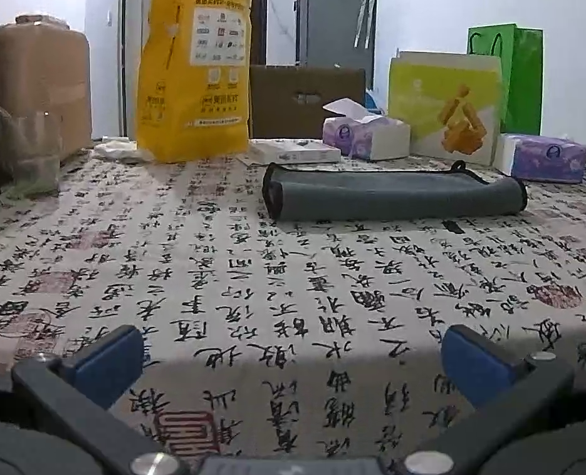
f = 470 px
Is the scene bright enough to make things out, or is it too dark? It is bright enough to make things out clearly.
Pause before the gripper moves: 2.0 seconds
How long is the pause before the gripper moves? The pause is 2.0 seconds.
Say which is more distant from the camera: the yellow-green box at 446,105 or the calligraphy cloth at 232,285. My answer is the yellow-green box.
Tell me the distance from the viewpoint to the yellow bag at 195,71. Estimated at 0.692 m.
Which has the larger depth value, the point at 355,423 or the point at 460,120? It's the point at 460,120.
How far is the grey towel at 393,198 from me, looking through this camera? 0.468 m, roughly.
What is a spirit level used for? A spirit level is used to check whether a surface is perfectly horizontal or vertical.
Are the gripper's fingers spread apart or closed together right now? The gripper is open, with its two fingers spread wide apart.
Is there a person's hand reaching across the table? No, there is no hand in view.
